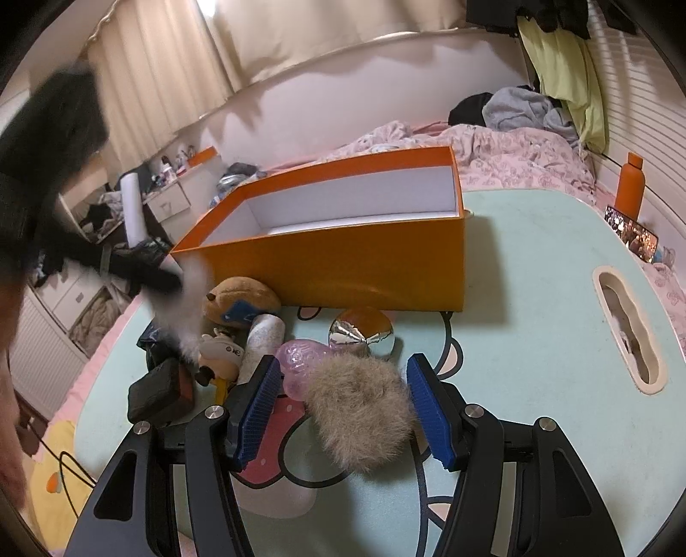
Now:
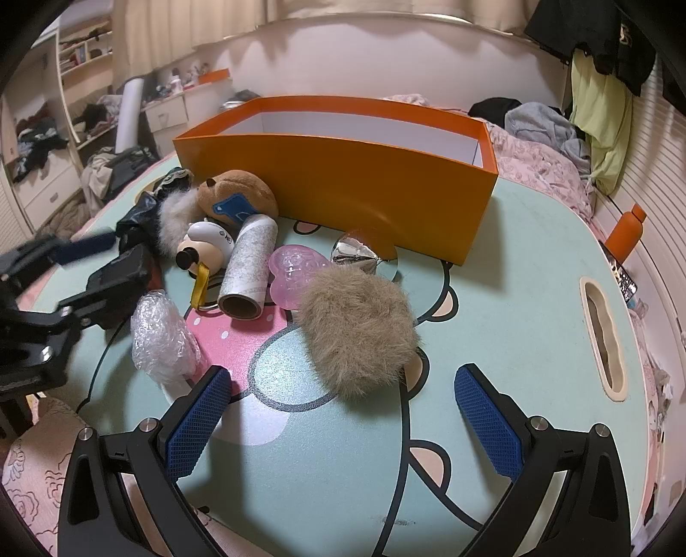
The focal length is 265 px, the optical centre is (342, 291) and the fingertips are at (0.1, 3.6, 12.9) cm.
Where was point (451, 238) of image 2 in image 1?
[442, 290]
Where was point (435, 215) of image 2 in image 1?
[421, 275]
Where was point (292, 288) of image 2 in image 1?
[301, 382]
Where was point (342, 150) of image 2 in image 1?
[318, 241]
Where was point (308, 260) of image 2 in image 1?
[307, 353]
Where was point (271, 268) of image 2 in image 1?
[279, 366]
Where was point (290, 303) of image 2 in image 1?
[300, 396]
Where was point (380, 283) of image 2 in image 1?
[372, 367]
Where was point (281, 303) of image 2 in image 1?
[294, 396]
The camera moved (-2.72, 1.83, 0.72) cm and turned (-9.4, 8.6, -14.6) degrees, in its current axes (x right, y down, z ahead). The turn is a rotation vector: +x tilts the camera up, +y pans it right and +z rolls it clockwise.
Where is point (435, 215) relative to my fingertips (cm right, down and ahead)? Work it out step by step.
Same point in image 1: (421, 275)
Lens distortion: too large to triangulate
Estimated depth ≈ 13.8 cm
Right of the camera ≈ 5.2 cm
Down from the camera ≈ -4.3 cm
Offset = (right, down, depth) − fingertips = (5.2, -4.3, 13.8) − (0.1, 3.6, 12.9) = (5.1, -7.9, 0.9) cm
Would closing now pinch that exact spot? no
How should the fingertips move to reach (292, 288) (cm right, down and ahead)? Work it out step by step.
Same point in image 1: (301, 382)
Lens distortion: small
Corrected for the turn = (301, 382) rotated by (9.4, -8.6, 14.6) degrees = (245, 320)
Disparity in x = 245 − 292 = -47 px
Pixels from centre = 245 − 342 = -97 px
Depth = (focal length × move right − pixels from centre × move ahead) / disparity = (265 × (-2.72) − (-97) × 0.72) / (-47) = (-720.8 − (-69.84)) / (-47) = -650.96 / (-47) = 13.9 cm
Right of the camera = (x − centre x) × depth / focal length = (292 − 342) × 13.9 / 265 = -2.6 cm
Down from the camera = (y − centre y) × depth / focal length = (288 − 291) × 13.9 / 265 = -0.2 cm
Offset = (right, down, depth) − fingertips = (-2.6, -0.2, 13.9) − (0.1, 3.6, 12.9) = (-2.7, -3.8, 1.0) cm
Would closing now pinch that exact spot? no
